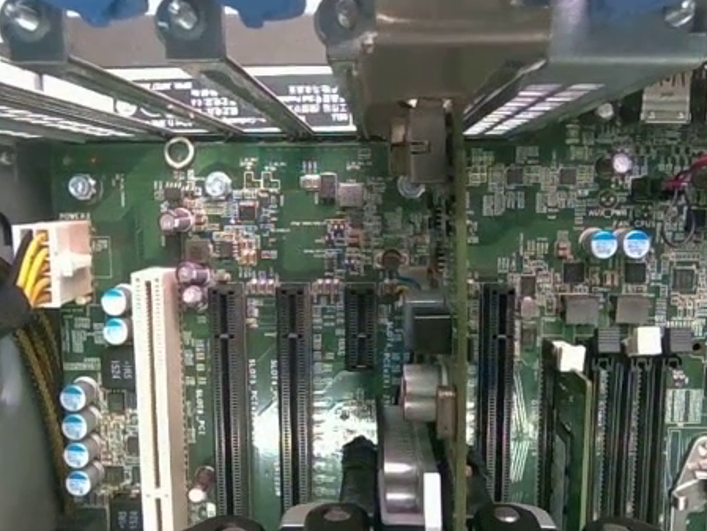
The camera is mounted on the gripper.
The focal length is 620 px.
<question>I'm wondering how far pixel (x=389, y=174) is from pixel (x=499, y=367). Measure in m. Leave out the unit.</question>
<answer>0.067</answer>
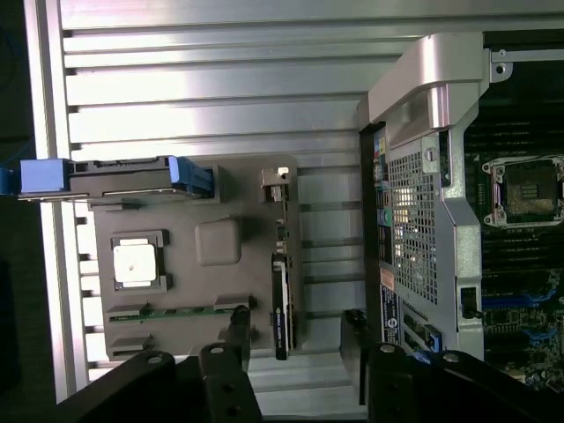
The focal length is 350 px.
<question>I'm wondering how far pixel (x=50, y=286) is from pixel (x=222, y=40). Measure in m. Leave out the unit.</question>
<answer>0.326</answer>
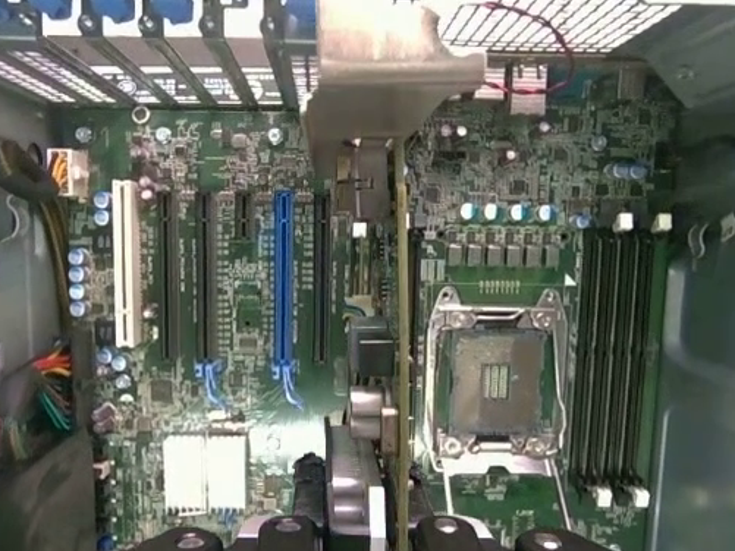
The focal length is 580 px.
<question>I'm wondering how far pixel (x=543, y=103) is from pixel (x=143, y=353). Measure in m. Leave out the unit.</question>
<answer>0.240</answer>
